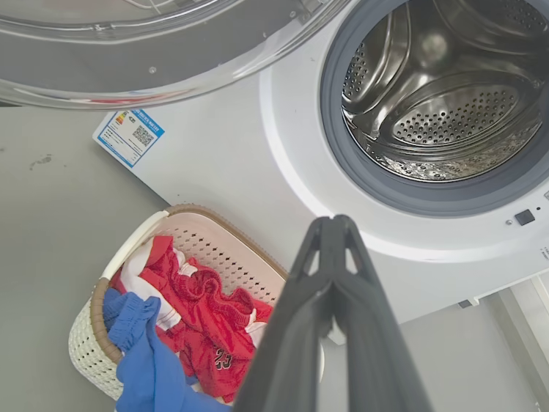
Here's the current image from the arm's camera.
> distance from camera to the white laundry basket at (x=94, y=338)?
It's roughly 40.0 cm from the lens.
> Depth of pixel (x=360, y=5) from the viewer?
About 40.4 cm from the camera.
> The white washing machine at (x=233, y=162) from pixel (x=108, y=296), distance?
Roughly 24.2 cm.
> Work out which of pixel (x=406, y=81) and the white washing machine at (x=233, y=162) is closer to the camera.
The white washing machine at (x=233, y=162) is the nearer one.
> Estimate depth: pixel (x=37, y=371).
That's 47.0 cm.
